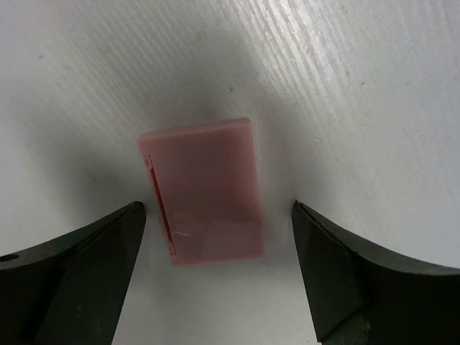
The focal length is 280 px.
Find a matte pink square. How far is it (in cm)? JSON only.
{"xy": [202, 167], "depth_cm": 13.0}
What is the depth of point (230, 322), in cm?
18.5
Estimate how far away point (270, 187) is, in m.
0.14
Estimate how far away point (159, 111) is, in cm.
12.8
